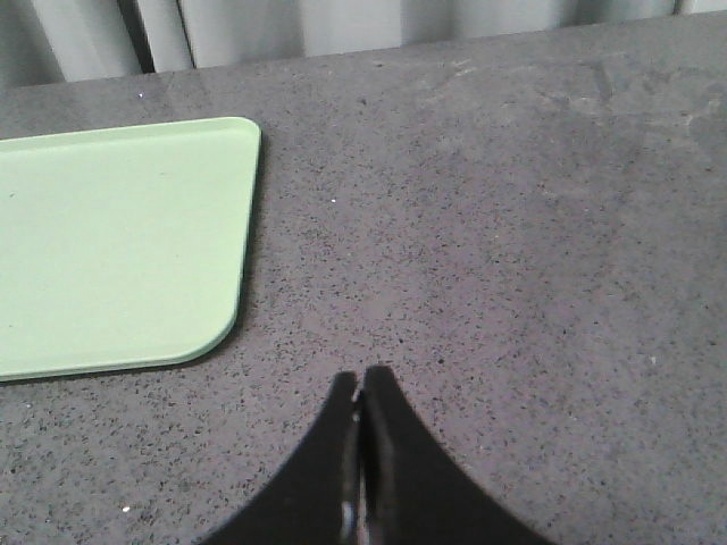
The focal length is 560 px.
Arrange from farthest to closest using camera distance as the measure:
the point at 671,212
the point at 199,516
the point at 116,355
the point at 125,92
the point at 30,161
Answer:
the point at 125,92 > the point at 30,161 > the point at 671,212 > the point at 116,355 > the point at 199,516

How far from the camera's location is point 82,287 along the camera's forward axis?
0.382 metres

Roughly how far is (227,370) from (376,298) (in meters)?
0.100

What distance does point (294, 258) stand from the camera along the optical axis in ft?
1.267

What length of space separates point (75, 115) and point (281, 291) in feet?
1.134

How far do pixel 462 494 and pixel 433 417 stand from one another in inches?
9.06

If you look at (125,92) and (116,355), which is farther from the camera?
(125,92)

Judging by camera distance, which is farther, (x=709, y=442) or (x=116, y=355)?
(x=116, y=355)

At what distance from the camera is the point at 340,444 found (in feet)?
0.274

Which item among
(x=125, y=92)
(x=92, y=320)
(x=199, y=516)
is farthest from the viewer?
(x=125, y=92)

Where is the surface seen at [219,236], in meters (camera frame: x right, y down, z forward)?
(-0.102, -0.016, 0.406)

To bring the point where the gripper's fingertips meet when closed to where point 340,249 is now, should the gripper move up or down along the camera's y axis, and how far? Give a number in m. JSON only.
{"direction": "up", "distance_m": 0.039}

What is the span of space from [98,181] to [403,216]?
260 mm

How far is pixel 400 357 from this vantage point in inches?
12.62

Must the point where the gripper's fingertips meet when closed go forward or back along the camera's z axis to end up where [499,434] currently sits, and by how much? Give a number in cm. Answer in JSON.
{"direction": "forward", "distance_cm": 16.6}

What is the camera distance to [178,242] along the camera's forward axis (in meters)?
0.406

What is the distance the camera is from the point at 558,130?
46.7 centimetres

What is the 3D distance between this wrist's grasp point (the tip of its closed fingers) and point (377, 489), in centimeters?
3.4

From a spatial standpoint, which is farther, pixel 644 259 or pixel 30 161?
pixel 30 161

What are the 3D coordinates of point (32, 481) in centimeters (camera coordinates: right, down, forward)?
(-16.7, 11.4, 28.8)

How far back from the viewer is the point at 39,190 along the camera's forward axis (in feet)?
1.530

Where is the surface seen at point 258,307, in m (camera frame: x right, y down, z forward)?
(-0.065, 0.031, 0.358)

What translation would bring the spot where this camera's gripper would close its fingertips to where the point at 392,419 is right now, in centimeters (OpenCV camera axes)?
(0.2, -0.6, -2.6)

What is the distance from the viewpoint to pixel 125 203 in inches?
17.50

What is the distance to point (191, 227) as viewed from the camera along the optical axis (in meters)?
0.417

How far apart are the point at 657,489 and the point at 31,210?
0.462 metres

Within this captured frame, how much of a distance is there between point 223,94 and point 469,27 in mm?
273
